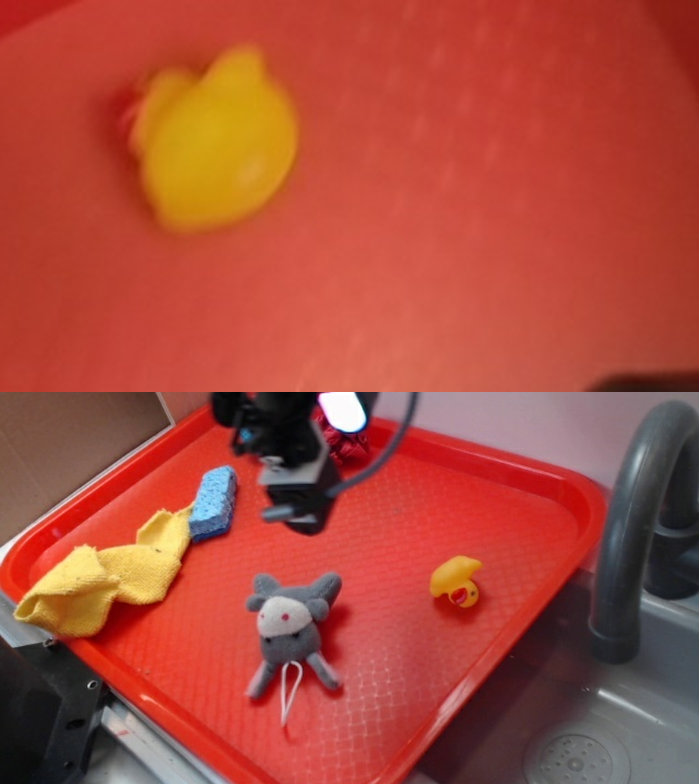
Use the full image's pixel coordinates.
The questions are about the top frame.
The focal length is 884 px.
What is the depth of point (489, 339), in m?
0.17
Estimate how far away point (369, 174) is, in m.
0.18
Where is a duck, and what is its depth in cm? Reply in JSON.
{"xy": [209, 142], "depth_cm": 15.5}
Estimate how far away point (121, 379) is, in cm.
16.4
